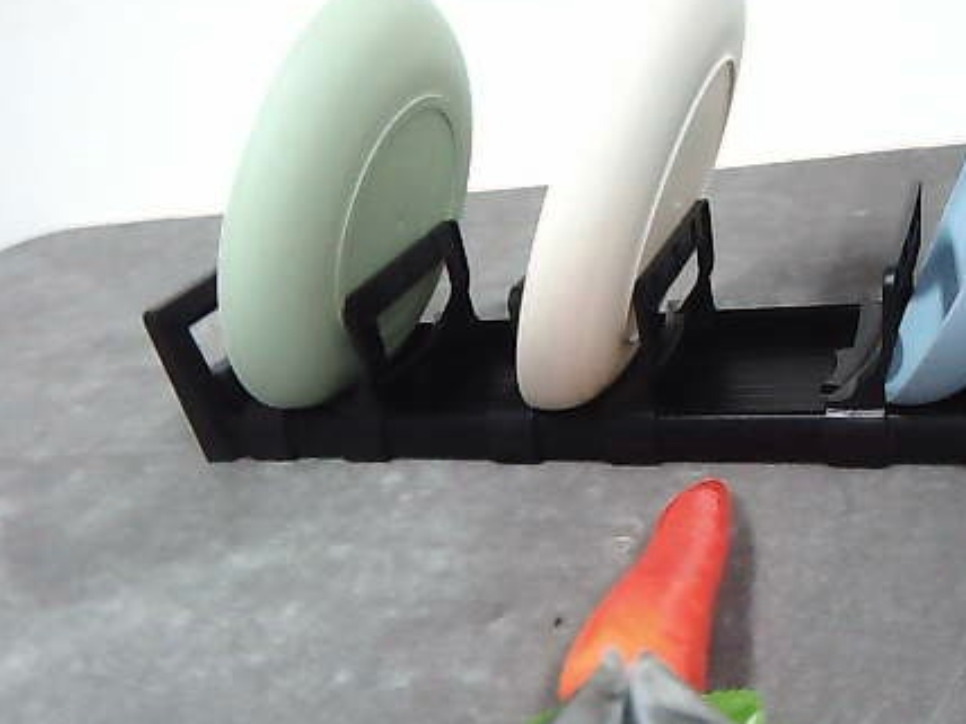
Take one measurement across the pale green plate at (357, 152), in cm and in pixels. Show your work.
True size ~ 17.7 cm
Edge pixels: (246, 388), (435, 10)
Apparent size = sqrt((435 - 246)**2 + (388 - 10)**2) = 423 px
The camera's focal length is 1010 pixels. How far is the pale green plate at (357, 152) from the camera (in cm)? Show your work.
Distance = focal length * true size / apparent size = 1010 * 17.7 / 423 = 42.3 cm
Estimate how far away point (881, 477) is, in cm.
38.8
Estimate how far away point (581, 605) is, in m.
0.356
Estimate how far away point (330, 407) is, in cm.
47.4
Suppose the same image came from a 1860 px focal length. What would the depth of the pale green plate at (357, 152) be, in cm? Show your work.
Distance = focal length * true size / apparent size = 1860 * 17.7 / 423 = 77.8 cm
